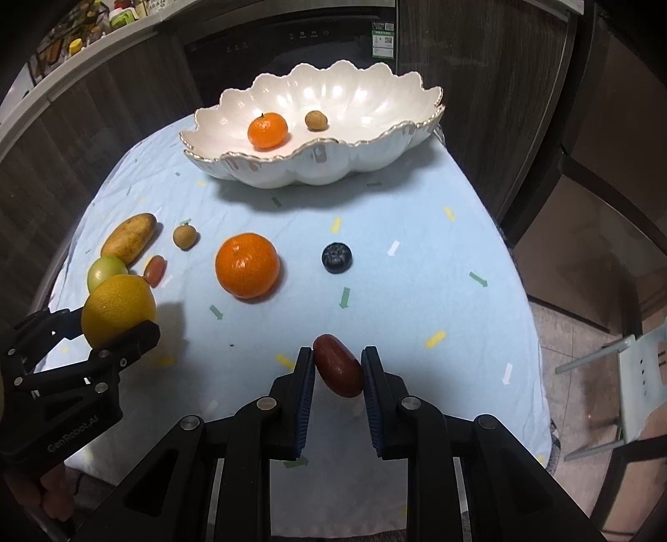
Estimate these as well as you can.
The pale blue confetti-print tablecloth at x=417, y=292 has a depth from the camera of 16.7 cm.
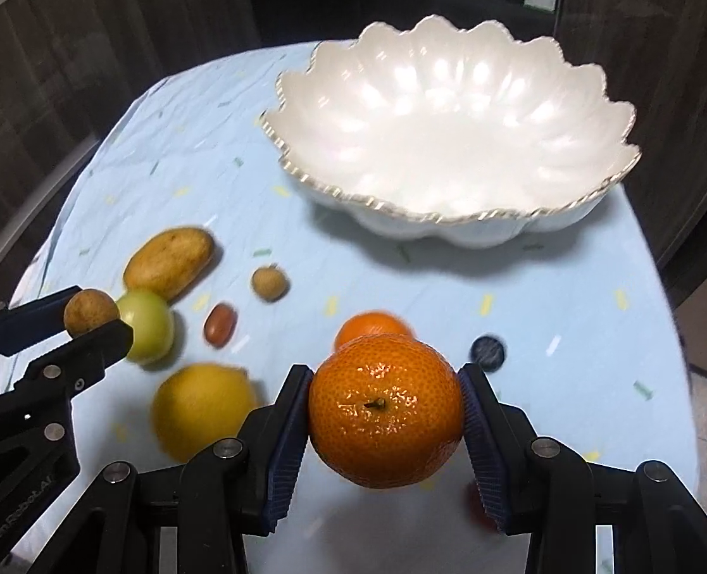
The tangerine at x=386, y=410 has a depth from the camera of 9.1 cm.
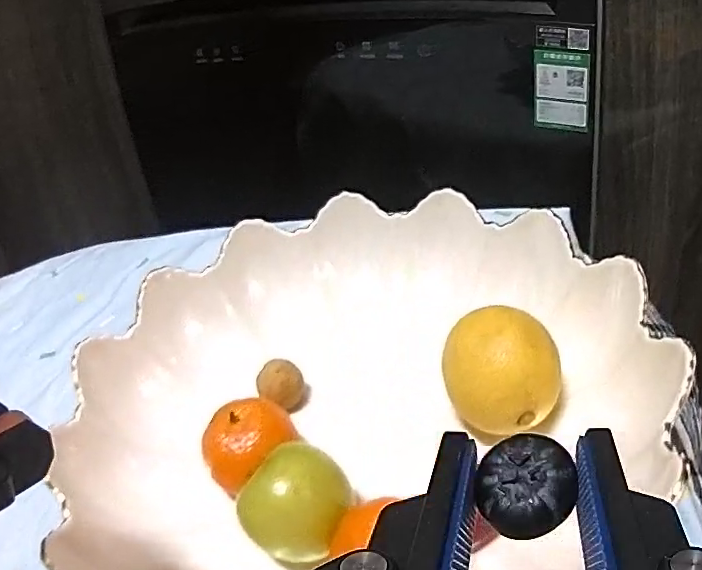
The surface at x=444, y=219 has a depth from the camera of 34.6 cm.
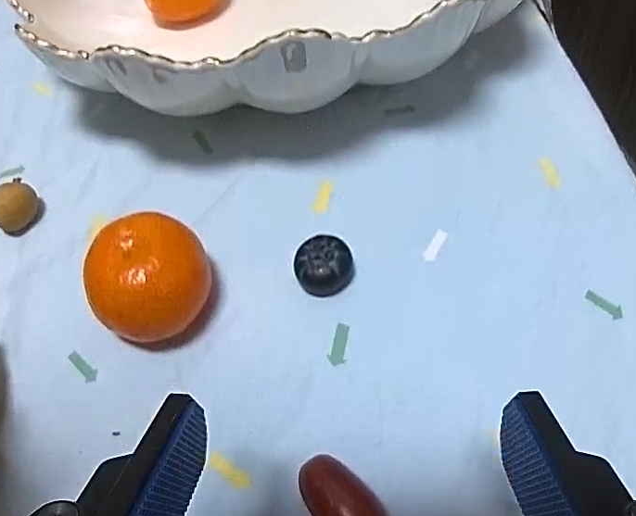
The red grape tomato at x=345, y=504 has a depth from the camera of 15.1 cm.
